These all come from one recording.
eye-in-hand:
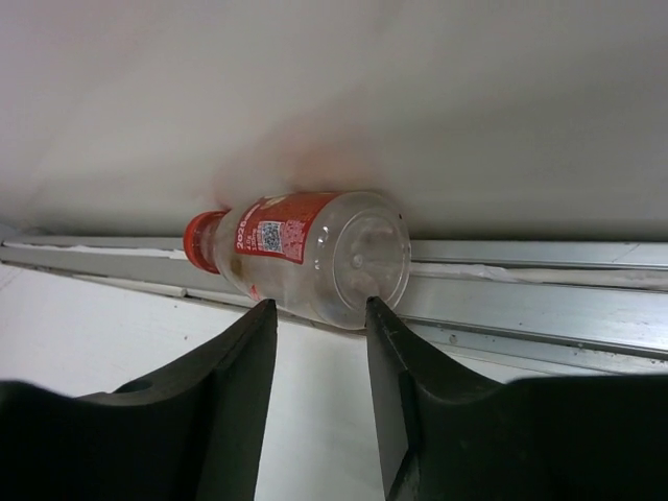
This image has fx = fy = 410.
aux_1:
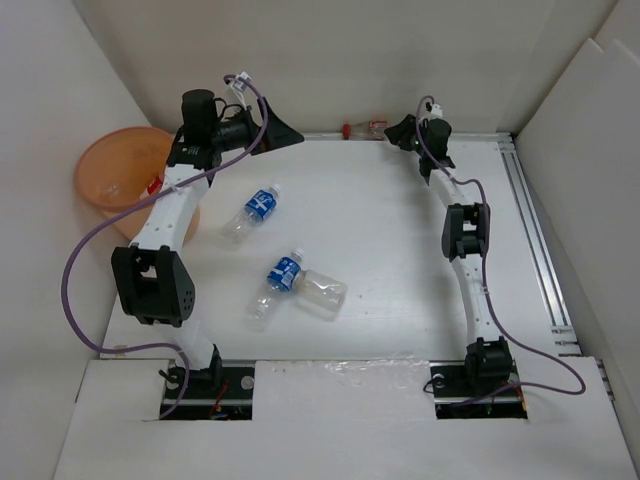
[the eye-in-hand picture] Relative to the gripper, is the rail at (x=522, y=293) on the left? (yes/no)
No
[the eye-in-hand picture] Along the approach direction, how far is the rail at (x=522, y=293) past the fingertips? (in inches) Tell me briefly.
0.4 inches more.
